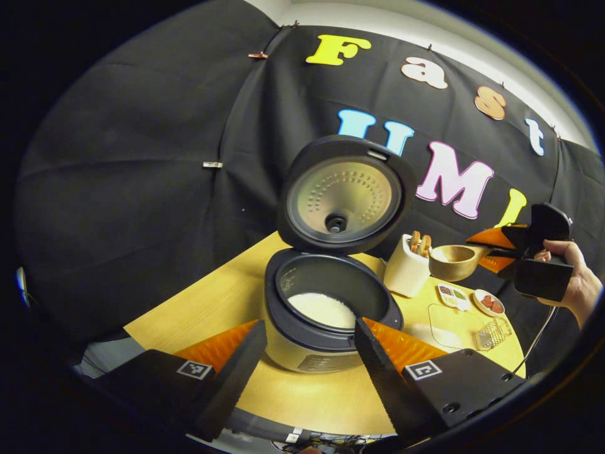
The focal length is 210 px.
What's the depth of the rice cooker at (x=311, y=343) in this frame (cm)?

I'd estimate 20.0 centimetres.

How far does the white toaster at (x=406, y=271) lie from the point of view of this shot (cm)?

Depth: 54.7 centimetres.

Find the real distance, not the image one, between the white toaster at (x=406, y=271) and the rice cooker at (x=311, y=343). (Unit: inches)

About 18.3 inches apart.

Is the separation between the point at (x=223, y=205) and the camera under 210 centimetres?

yes

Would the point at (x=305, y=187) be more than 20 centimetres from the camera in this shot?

yes

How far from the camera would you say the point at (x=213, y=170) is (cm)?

The depth is 86.4 centimetres.

